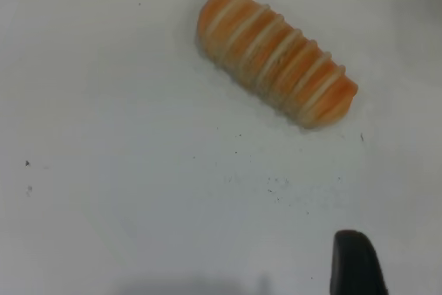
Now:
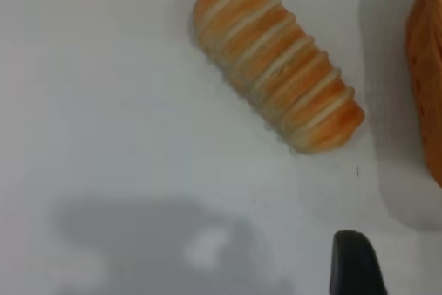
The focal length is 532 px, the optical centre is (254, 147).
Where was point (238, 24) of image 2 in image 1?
[235, 31]
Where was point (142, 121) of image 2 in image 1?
[171, 128]
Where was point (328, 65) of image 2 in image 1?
[318, 51]
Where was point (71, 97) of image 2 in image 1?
[109, 118]
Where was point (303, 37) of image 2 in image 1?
[292, 31]
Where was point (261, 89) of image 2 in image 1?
[265, 81]
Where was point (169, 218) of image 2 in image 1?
[207, 204]
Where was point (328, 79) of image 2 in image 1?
[319, 62]
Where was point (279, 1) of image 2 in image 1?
[267, 6]
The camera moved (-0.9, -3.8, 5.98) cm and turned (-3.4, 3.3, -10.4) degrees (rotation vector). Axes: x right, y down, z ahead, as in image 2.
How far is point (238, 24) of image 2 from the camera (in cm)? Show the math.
Same point in image 1: (235, 31)
Lens distortion: small
Without the rotation = (235, 31) rotated by (3.4, -3.3, 10.4) degrees = (228, -7)
Parallax in y = -7 - 24 = -31 px
Pixels from centre = -7 - 147 = -154 px
Depth = (focal length * move down - pixels from centre * move ahead) / parallax = (532 * (-3.8) - (-154) * 5.98) / (-31) = (-2021.6 - (-920.92)) / (-31) = -1100.68 / (-31) = 35.5 cm
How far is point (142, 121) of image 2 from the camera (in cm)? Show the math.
Same point in image 1: (171, 128)
Lens distortion: small
Without the rotation = (171, 128) rotated by (3.4, -3.3, 10.4) degrees = (147, 78)
Parallax in y = 78 - 121 = -43 px
Pixels from centre = 78 - 147 = -69 px
Depth = (focal length * move down - pixels from centre * move ahead) / parallax = (532 * (-3.8) - (-69) * 5.98) / (-43) = (-2021.6 - (-412.62)) / (-43) = -1608.98 / (-43) = 37.4 cm
